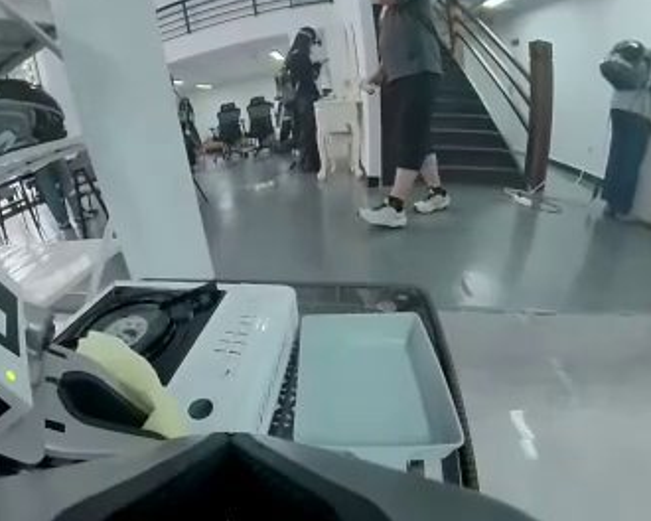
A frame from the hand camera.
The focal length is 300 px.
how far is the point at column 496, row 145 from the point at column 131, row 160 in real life 3.245 m
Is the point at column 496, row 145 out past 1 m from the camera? Yes
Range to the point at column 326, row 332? 0.409 m
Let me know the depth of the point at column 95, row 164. 0.713 m
